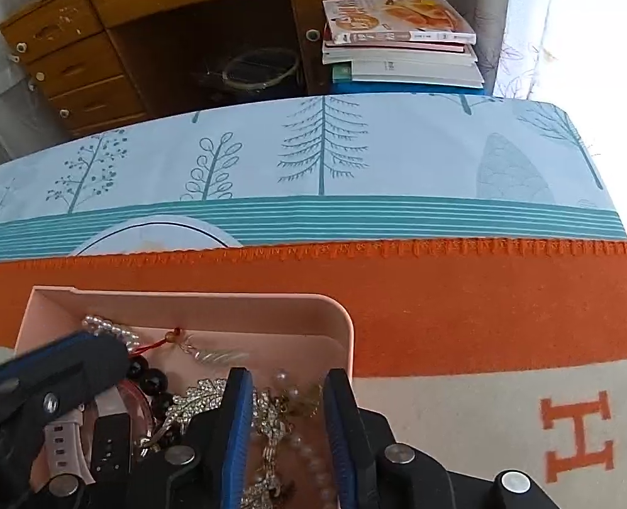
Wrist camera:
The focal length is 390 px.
Which one is less deep in the scene, the spot at <200, 225> or the spot at <459, 272>?

the spot at <459, 272>

Say the depth of the spot at <424, 497>.

6.2 cm

How far is the spot at <12, 71> from me, looking through this camera?

101.4 cm

What's the camera's distance to the spot at <369, 467>?

7.3 cm

